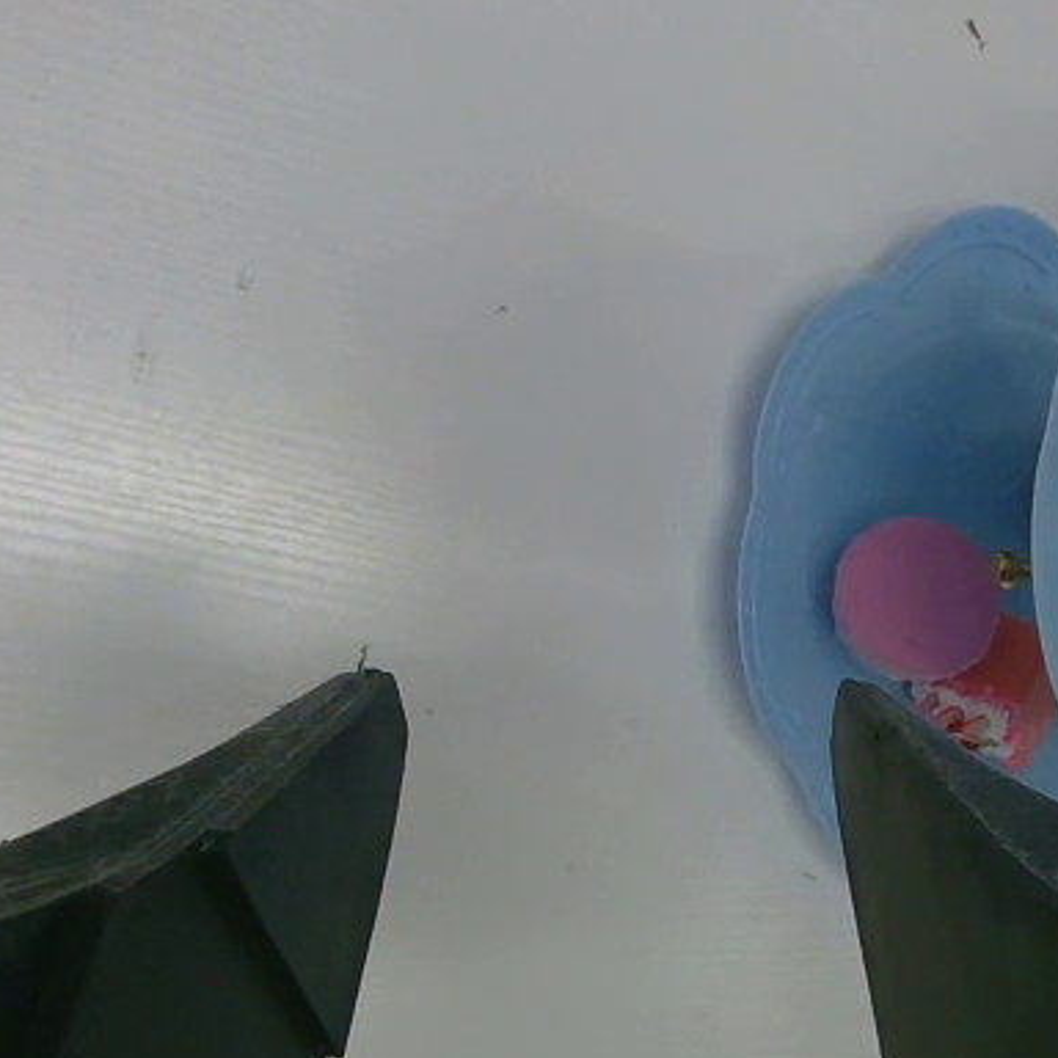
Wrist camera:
Is the pink ball thinner than 13cm across?
A. No
B. Yes
B
Would the pink ball need to be nudged right or left to be horizontally centred in the image?
A. left
B. right
A
